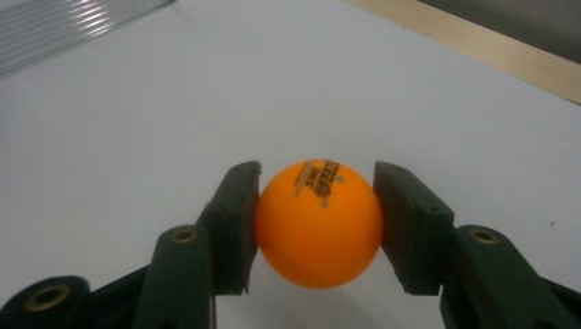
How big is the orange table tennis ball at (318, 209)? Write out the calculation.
Actual span ≈ 3.3 cm
Edges: (318, 159), (318, 287)
Apparent span = 287 − 159 = 128 px
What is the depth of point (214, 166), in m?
0.180
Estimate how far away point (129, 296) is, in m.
0.063
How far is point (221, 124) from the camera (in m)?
0.200
